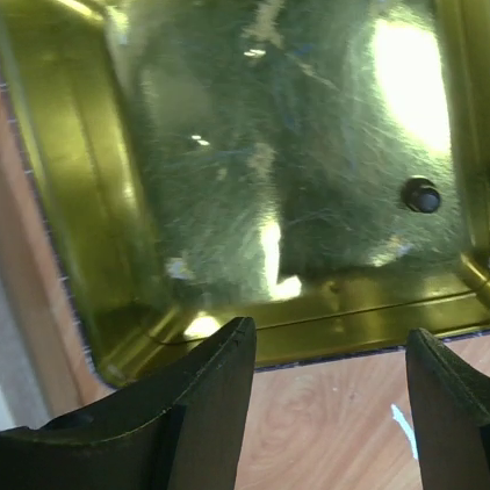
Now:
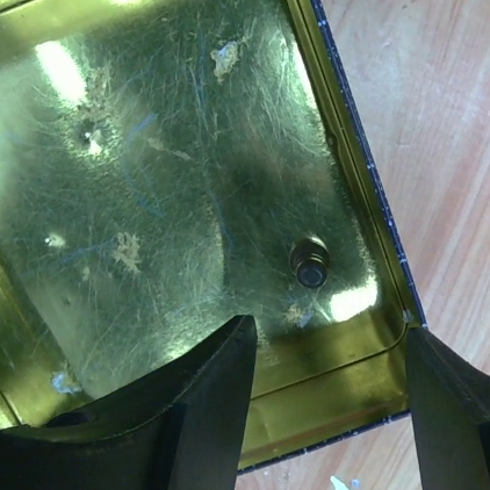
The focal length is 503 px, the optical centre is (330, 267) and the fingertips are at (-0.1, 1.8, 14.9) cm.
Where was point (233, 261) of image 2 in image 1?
[351, 186]
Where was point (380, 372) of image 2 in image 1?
[462, 308]
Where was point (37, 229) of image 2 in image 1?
[190, 128]
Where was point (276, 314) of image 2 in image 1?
[379, 240]
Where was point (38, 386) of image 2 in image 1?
[158, 268]
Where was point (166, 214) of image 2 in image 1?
[303, 133]
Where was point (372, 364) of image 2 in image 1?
[454, 301]
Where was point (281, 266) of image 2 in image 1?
[392, 197]
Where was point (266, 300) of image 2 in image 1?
[371, 225]
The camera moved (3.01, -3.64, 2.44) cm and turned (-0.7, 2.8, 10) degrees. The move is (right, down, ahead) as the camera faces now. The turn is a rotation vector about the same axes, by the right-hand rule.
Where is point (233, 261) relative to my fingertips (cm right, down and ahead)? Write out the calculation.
In image 1: (351, 186)
Lens distortion: small
Corrected for the turn = (351, 186) rotated by (0.7, -2.8, -10) degrees = (312, 179)
Parallax in y = 179 - 261 = -82 px
Pixels from centre = 179 - 267 = -88 px
Depth = (focal length · move down - pixels from centre · move ahead) / parallax = (503 · (-3.64) - (-88) · 2.44) / (-82) = (-1830.92 - (-214.72)) / (-82) = -1616.2 / (-82) = 19.7 cm
Right of the camera = (x - centre x) · depth / focal length = (233 - 330) · 19.7 / 503 = -3.8 cm
Down from the camera = (y - centre y) · depth / focal length = (261 - 267) · 19.7 / 503 = -0.2 cm
From the fingertips = (right, down, depth) - fingertips = (-3.8, -0.2, 19.7) - (-0.1, 1.8, 14.9) = (-3.7, -2.0, 4.8) cm
If I closed now, would that point be between the fingertips? no
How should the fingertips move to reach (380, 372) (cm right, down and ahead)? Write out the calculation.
In image 1: (462, 308)
Lens distortion: small
Corrected for the turn = (462, 308) rotated by (0.7, -2.8, -10) degrees = (441, 280)
Parallax in y = 280 - 372 = -92 px
Pixels from centre = 280 - 267 = 13 px
Depth = (focal length · move down - pixels from centre · move ahead) / parallax = (503 · (-3.64) - 13 · 2.44) / (-92) = (-1830.92 - 31.72) / (-92) = -1862.64 / (-92) = 20.2 cm
Right of the camera = (x - centre x) · depth / focal length = (380 - 330) · 20.2 / 503 = 2.0 cm
Down from the camera = (y - centre y) · depth / focal length = (372 - 267) · 20.2 / 503 = 4.2 cm
From the fingertips = (right, down, depth) - fingertips = (2.0, 4.2, 20.2) - (-0.1, 1.8, 14.9) = (2.1, 2.4, 5.3) cm
If I closed now, would that point be between the fingertips? no
